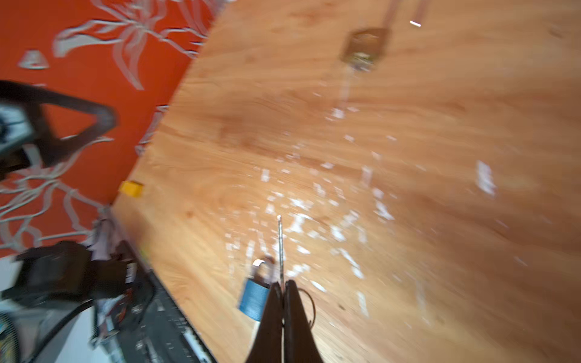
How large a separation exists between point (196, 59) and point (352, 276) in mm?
718

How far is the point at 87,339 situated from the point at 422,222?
626 millimetres

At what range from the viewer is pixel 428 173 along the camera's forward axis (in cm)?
21.1

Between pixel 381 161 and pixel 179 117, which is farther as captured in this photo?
pixel 179 117

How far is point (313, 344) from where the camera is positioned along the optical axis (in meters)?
0.061

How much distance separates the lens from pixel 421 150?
0.222 metres

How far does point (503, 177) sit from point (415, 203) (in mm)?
71

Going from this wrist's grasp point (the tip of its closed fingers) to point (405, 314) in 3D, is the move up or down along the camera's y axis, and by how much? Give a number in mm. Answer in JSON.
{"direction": "down", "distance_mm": 66}

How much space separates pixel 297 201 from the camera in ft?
0.915

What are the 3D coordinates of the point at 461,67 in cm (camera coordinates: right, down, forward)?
(20.3, -11.4, 23.1)

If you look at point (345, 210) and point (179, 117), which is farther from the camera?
point (179, 117)

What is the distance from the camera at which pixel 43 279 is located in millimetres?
293

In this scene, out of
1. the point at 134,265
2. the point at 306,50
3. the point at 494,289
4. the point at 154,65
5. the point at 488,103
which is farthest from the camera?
the point at 154,65

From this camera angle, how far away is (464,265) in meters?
0.173

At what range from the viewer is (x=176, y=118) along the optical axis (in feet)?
1.871

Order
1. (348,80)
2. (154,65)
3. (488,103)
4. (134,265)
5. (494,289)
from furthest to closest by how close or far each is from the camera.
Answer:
(154,65)
(134,265)
(348,80)
(488,103)
(494,289)

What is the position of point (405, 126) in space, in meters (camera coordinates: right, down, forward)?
(0.144, -0.054, 0.240)

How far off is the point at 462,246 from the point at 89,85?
0.800 meters

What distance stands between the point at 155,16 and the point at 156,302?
27.93 inches

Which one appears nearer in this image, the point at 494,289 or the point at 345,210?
the point at 494,289

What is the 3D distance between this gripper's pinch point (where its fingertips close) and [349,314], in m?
0.150

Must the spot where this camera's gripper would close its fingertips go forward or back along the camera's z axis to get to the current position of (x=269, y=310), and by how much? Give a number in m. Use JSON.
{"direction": "back", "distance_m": 0.020}

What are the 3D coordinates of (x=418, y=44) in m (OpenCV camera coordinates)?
(0.179, -0.162, 0.269)

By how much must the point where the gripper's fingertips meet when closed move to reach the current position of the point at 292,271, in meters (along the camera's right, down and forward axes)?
(0.012, 0.059, 0.153)

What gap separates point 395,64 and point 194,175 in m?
0.395

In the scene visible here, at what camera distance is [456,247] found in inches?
7.09

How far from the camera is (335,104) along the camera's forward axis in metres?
0.304
